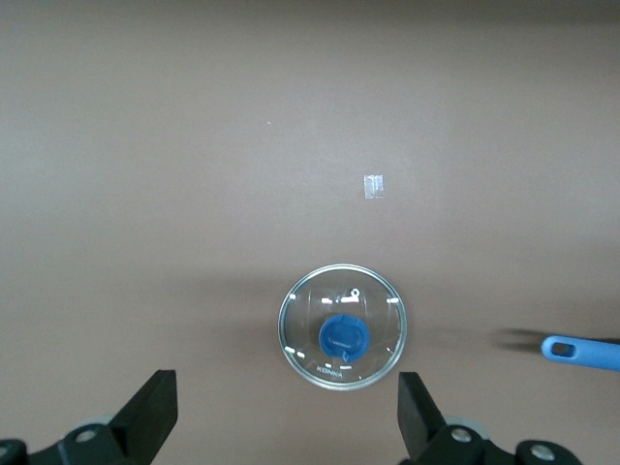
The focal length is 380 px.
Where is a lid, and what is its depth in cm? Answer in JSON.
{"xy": [341, 327], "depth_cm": 46.2}
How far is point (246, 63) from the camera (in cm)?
48.7
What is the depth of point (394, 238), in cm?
49.9
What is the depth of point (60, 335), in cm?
51.5
